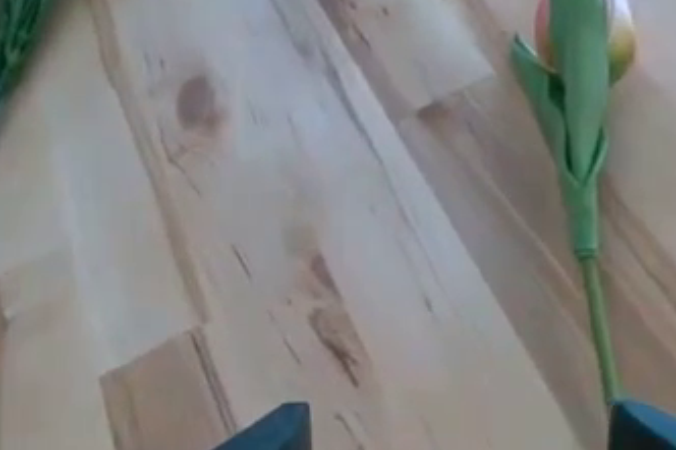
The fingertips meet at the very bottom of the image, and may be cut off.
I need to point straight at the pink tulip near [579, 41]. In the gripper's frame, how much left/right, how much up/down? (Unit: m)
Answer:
0.042 m right, 0.064 m up
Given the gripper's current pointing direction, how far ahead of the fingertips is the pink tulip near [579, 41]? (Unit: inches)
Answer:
Around 5.1 in
